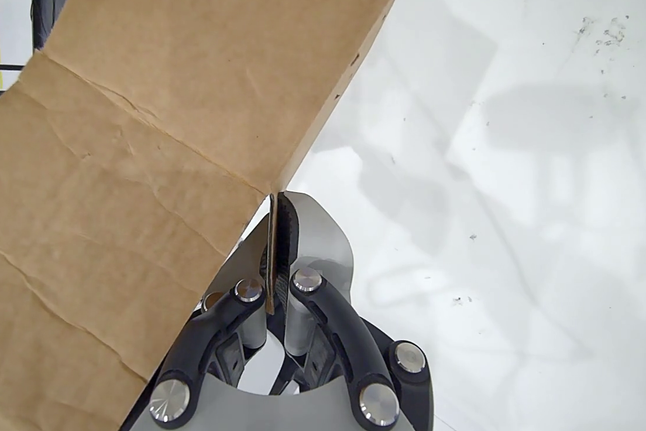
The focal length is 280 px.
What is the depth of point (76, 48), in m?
0.079
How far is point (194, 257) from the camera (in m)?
0.079
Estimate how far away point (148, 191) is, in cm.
7.9
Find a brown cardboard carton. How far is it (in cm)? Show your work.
Location: (207, 42)
Edge pixels: (20, 76), (243, 228)
Size in pixels = sqrt((243 - 20)^2 + (228 - 76)^2) = 270 px
Actual size: about 8.0 cm
Depth = focal length * actual size / size in pixels = 280 * 8.0 / 270 = 8.3 cm
